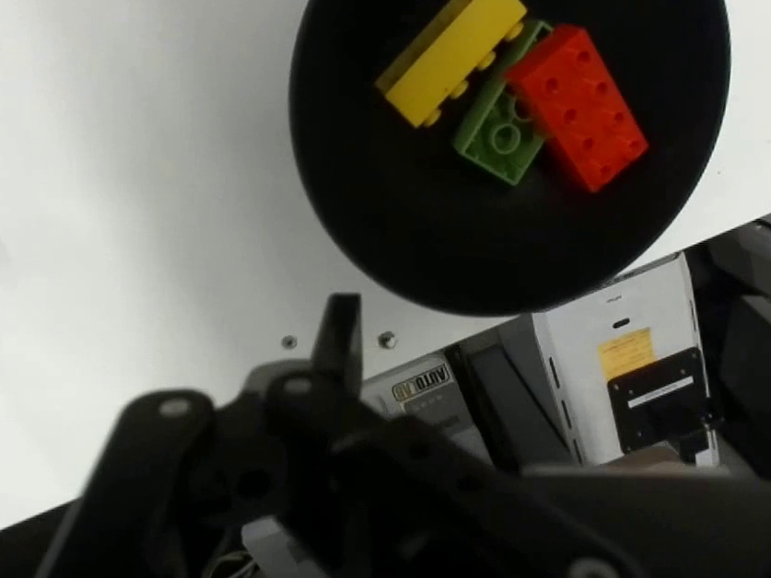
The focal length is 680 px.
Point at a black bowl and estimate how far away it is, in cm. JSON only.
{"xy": [478, 246], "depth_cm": 31.3}
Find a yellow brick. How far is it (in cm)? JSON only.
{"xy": [474, 20], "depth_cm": 27.3}
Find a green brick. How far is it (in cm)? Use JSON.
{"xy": [495, 140], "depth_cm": 30.5}
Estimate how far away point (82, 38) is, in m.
0.276
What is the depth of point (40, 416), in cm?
33.3
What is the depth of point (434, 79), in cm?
27.9
